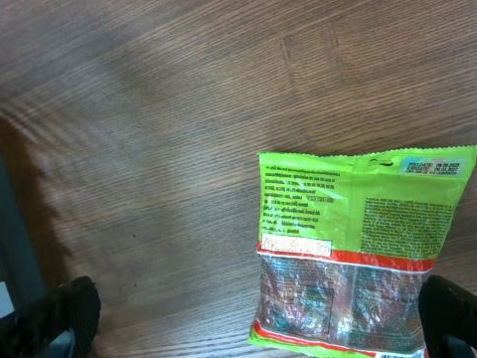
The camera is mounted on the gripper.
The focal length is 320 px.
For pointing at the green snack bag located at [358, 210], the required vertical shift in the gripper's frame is down.
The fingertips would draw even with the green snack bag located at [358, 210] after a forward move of 11.8 centimeters.
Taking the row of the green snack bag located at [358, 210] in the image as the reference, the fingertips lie below it.
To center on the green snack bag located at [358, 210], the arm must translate right.
